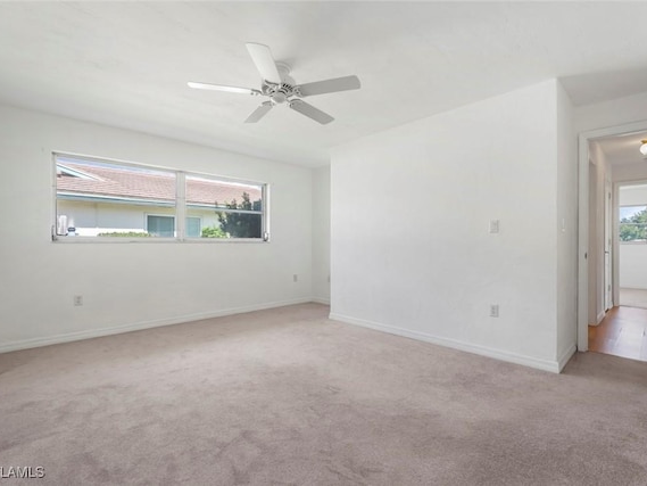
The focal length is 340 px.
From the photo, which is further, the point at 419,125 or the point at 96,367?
the point at 419,125

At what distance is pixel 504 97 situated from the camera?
317 cm

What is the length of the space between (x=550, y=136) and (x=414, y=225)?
156cm

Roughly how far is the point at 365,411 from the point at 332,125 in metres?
3.12

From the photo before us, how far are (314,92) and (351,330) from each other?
9.47ft

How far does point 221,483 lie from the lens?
1.61 metres

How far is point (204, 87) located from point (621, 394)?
3802mm

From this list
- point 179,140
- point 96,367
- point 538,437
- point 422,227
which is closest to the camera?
point 538,437

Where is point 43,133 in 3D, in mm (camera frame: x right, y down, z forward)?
(-3090, -1208, 3803)

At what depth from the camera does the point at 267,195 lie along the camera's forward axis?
5958mm

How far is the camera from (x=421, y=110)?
3596mm

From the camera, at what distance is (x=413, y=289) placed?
155 inches

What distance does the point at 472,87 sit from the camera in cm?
303

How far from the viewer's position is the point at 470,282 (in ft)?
11.3

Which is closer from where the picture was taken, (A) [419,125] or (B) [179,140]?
(A) [419,125]

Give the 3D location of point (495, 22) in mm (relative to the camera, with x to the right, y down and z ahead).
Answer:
(1094, -1404, 2132)

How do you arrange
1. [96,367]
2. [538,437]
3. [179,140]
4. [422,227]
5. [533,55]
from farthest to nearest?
1. [179,140]
2. [422,227]
3. [96,367]
4. [533,55]
5. [538,437]

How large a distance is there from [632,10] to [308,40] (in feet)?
6.50

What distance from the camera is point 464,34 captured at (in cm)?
227

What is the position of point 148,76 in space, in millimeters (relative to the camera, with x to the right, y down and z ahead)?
(-1483, -1409, 2901)

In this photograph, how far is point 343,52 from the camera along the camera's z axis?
2496 millimetres

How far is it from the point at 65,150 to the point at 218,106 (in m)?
1.95

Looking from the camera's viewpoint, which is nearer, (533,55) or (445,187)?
(533,55)
